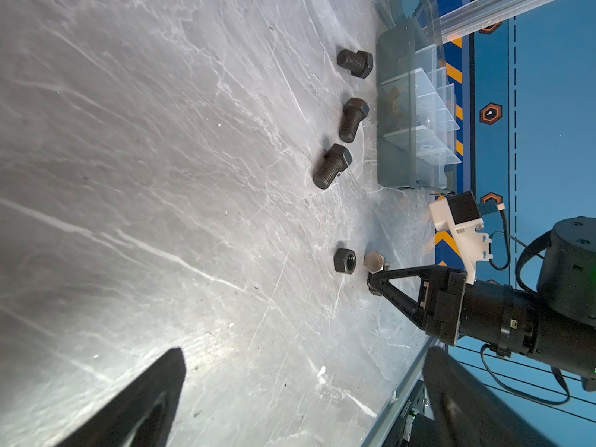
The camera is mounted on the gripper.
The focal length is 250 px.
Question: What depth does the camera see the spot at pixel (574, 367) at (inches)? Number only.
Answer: 8.0

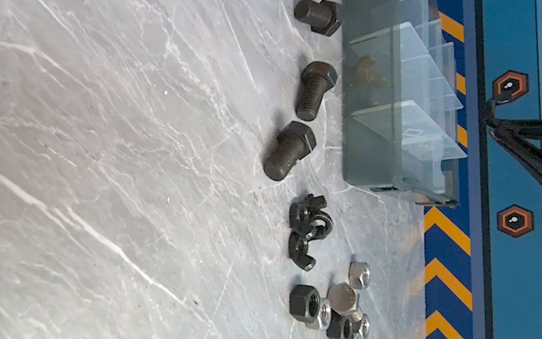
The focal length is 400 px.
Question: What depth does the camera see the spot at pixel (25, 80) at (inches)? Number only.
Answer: 5.4

